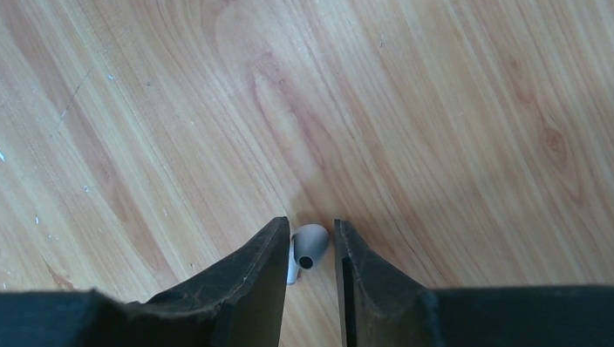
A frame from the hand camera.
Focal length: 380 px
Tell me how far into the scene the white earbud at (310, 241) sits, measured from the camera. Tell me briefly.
Looks like 15 centimetres.
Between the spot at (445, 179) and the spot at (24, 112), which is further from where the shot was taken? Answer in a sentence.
That would be the spot at (24, 112).
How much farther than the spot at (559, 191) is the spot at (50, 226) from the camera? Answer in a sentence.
It's 8 centimetres farther away.
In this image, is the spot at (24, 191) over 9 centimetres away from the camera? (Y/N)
Y
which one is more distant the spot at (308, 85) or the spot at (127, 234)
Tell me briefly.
The spot at (127, 234).
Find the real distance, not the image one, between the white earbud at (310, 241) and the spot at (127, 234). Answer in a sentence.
That's roughly 10 centimetres.
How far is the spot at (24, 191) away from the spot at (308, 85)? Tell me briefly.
Close to 16 centimetres.
